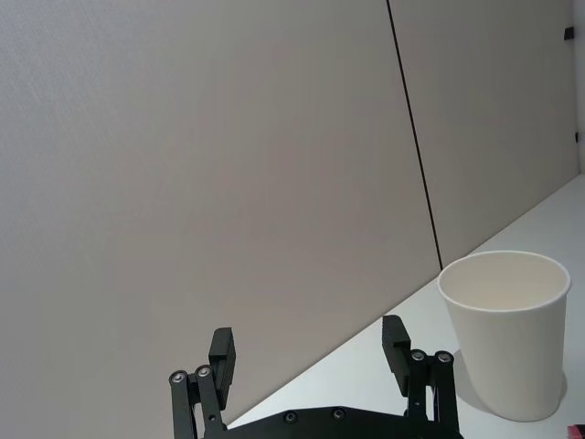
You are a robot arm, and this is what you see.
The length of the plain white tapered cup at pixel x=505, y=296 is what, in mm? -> Roughly 130 mm at its longest.
